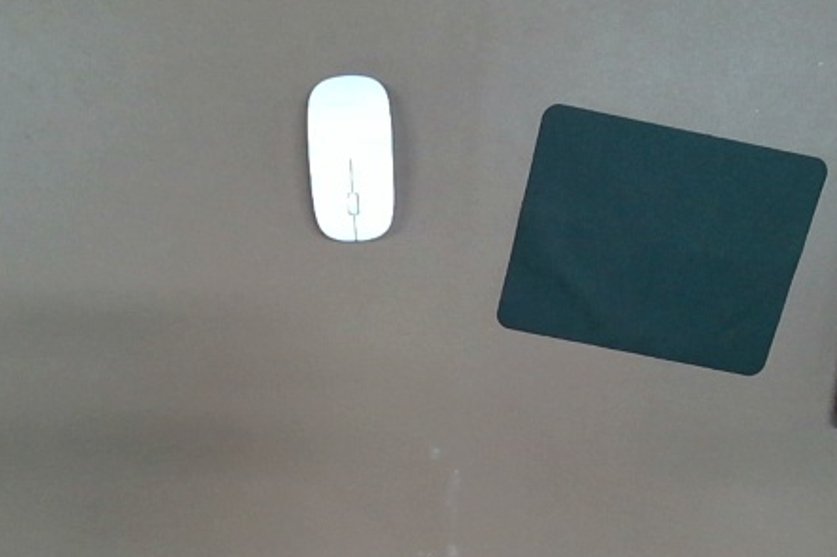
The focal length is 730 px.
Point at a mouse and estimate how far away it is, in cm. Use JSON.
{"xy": [348, 104], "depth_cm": 50.3}
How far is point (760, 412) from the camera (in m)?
0.561
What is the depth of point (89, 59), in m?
0.513
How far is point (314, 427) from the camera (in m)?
0.574
